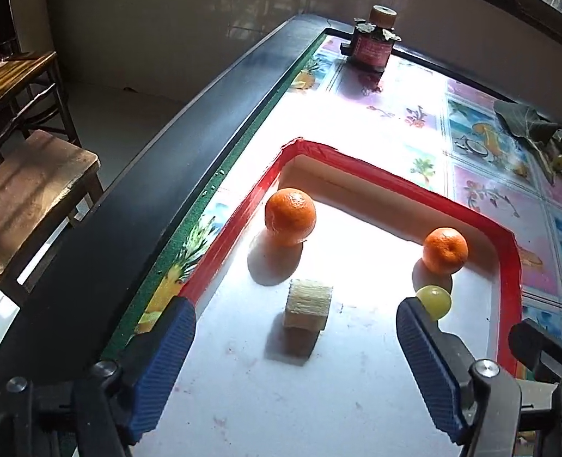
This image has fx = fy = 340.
distance from camera to pixel <445, 379>? In cm, please. A rough figure will do.
About 7 cm
In terms of distance from the camera, by what margin does pixel <95, 147> exceed pixel <267, 381>? In cm, please. A rough figure will do.
About 112 cm
What's the as-the-crow-flies distance from pixel <95, 147> to pixel <451, 357>? In cm, please. A rough figure will do.
About 155 cm
For the log: distance between pixel <267, 381> and pixel <324, 190>? In cm, please. A rough figure will do.
About 15 cm
How far is pixel <445, 379> located from pixel <15, 204>? In cm, please. A rough figure will do.
About 75 cm
What's the camera's distance to pixel <324, 190>? In cm, please. A rough figure will do.
About 26 cm
Estimate the camera's range to pixel <19, 113>. In cm, please. A rough figure will do.
About 84 cm
